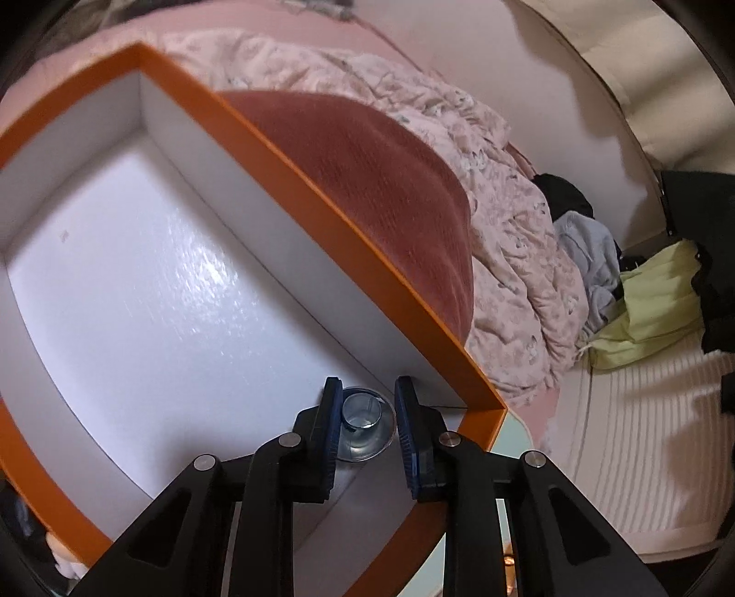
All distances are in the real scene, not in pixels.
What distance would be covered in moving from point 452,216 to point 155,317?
228 mm

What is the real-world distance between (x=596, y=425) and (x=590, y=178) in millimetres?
908

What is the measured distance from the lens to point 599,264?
712 millimetres

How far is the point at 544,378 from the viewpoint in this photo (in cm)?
59.4

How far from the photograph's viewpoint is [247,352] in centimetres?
11.9

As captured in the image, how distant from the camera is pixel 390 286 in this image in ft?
0.302

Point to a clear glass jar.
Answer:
(362, 424)

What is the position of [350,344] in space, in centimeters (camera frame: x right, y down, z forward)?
(-0.8, 1.5, 13.5)

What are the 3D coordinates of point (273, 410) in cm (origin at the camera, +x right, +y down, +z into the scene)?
(-4.3, 4.5, 11.9)

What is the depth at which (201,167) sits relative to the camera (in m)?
0.102

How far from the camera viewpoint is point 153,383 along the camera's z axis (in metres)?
0.093

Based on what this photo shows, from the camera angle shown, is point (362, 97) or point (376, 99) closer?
point (362, 97)

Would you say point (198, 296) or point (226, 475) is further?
point (198, 296)

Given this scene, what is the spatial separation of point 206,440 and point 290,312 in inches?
2.86

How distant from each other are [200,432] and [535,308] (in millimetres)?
729

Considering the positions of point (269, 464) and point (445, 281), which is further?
point (445, 281)

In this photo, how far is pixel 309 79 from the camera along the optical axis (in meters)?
0.393

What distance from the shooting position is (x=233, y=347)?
11.6cm
